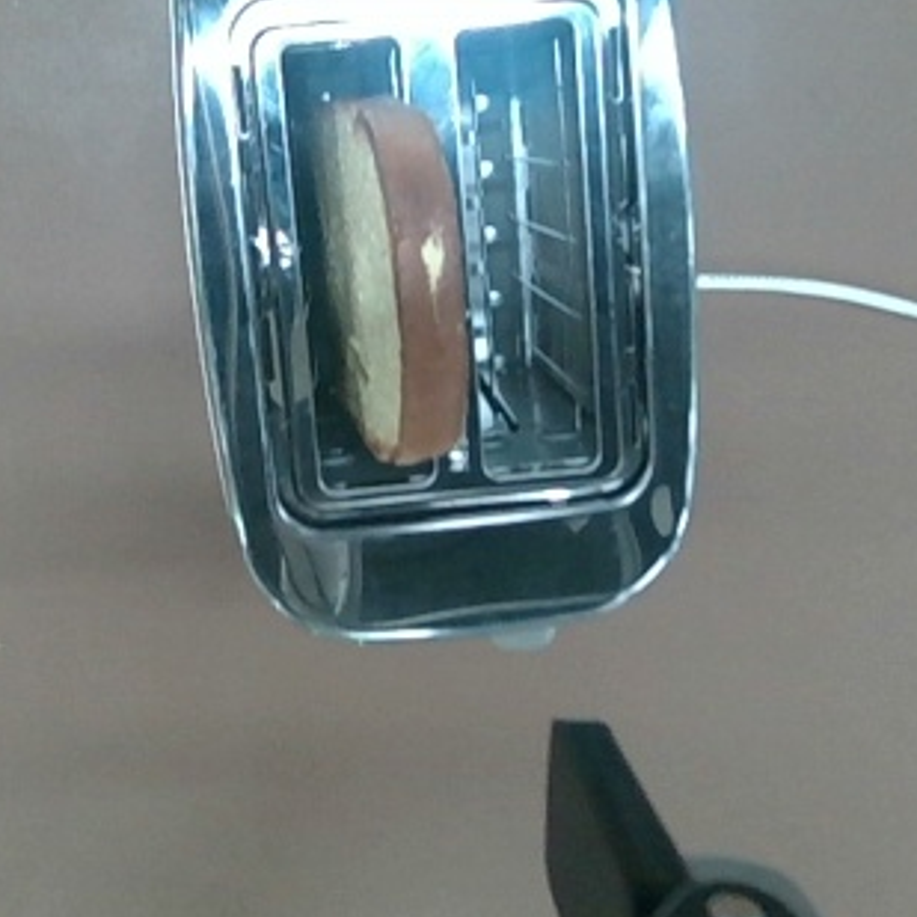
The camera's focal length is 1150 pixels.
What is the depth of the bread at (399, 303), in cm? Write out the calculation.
True size ~ 10.1 cm
Edges: (376, 100), (417, 460)
Size in pixels = sqrt((417 - 376)**2 + (460 - 100)**2) = 362 px
Distance from the camera = focal length * true size / size in pixels = 1150 * 10.1 / 362 = 32.1 cm
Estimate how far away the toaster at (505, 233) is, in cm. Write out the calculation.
True size ~ 15.5 cm
Edges: (191, 262), (691, 217)
Size in pixels = sqrt((691 - 191)**2 + (262 - 217)**2) = 502 px
Distance from the camera = focal length * true size / size in pixels = 1150 * 15.5 / 502 = 35.5 cm
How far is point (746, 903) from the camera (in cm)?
10.5
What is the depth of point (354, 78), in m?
0.356
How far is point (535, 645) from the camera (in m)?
0.568
